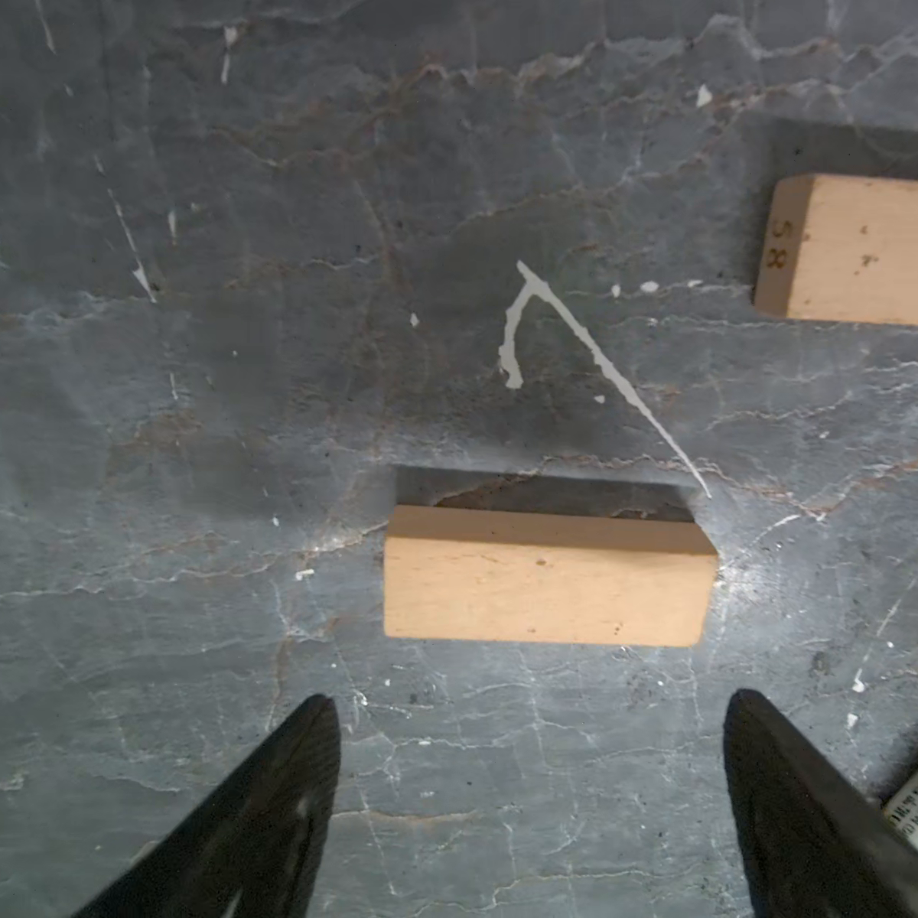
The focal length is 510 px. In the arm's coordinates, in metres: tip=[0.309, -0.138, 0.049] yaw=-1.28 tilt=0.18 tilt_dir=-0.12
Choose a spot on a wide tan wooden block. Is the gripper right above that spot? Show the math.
Wide tan wooden block: pixel (491, 575)
Spot straight below the gripper: (520, 635)
Error right in the image ≈ -0.006 m
Error up in the image ≈ 0.015 m
Image right, in the arm's axes = (cos(yaw), sin(yaw)) = (cos(-1.28), sin(-1.28)) = (0.287, -0.958)
Image up, in the arm's axes = (-sin(yaw), cos(yaw)) = (0.958, 0.287)
Move = error right × image right + error up × image up = -0.006 × (0.287, -0.958) + 0.015 × (0.958, 0.287) = (0.013, 0.010) m
New position = tip + move = (0.309, -0.138) + (0.013, 0.010) = (0.322, -0.128) m
Distance to move = √(0.013² + 0.010²) = 0.016 m
Lined up (within 0.02 m)? 0.016 < 0.02, so yes
